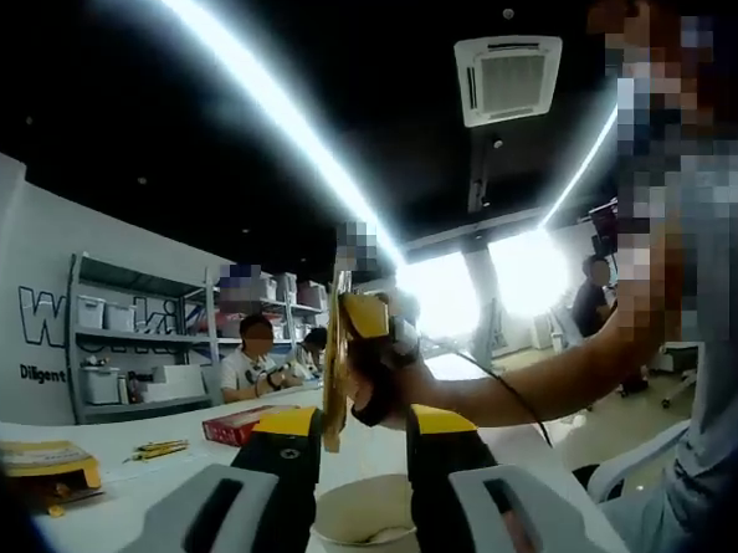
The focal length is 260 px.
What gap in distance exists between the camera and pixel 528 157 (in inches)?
114.00

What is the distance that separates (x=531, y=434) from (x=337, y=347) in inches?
12.25

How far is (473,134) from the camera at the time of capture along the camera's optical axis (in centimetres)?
249.6

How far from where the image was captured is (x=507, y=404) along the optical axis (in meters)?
0.263

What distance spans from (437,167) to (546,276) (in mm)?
3072

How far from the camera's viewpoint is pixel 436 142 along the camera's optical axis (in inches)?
104.84

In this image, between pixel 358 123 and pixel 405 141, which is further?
pixel 405 141

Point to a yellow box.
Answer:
[37, 459]

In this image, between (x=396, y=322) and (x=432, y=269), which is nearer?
(x=396, y=322)

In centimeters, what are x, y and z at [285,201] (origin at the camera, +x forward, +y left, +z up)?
(305.9, 104.2, 93.1)

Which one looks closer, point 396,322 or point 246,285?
point 396,322

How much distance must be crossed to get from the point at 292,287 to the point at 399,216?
207.4cm

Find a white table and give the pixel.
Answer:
(131,498)

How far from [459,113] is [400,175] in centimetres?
117.5

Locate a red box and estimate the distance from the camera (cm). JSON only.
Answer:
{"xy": [236, 424], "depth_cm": 46.6}

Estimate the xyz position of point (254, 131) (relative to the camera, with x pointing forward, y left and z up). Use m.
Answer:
(1.952, 1.042, 1.327)

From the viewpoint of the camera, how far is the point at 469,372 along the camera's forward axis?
0.895m

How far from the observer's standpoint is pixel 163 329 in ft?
6.725

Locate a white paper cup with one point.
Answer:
(360, 523)

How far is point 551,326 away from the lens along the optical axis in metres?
3.904

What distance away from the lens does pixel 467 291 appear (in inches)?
183.31

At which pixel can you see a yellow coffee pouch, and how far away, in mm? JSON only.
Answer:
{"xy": [336, 387], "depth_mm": 122}
